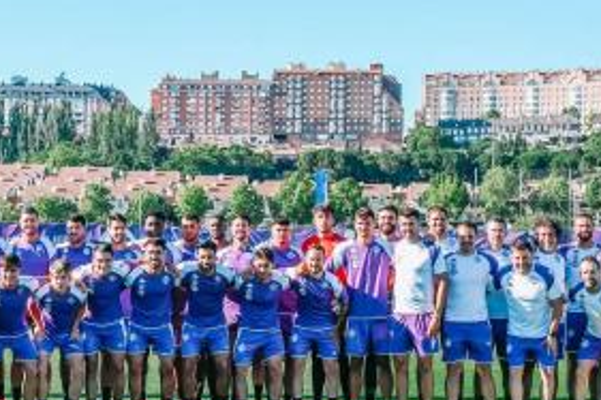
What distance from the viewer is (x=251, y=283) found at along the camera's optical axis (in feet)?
38.7

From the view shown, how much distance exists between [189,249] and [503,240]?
3157 mm

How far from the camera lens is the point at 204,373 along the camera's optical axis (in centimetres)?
1227

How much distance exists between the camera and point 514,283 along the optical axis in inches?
469

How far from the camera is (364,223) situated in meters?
12.2

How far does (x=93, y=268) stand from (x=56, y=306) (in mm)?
525

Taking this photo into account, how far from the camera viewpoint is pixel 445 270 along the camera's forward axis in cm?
1189

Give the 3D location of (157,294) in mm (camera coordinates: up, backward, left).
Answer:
(-890, -11765, 1353)

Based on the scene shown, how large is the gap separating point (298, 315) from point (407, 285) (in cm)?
106

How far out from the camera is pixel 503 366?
12.0 meters

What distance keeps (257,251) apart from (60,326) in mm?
1988

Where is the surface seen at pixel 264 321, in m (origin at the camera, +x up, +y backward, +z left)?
(-1.15, -11.82, 0.34)

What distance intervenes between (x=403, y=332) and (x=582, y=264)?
1.79 metres

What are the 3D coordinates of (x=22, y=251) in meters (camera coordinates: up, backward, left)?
(-0.53, -12.78, 2.88)

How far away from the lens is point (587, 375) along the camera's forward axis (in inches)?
475

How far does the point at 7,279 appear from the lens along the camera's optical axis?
1135 centimetres

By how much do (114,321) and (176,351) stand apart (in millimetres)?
668

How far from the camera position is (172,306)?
12.0 m
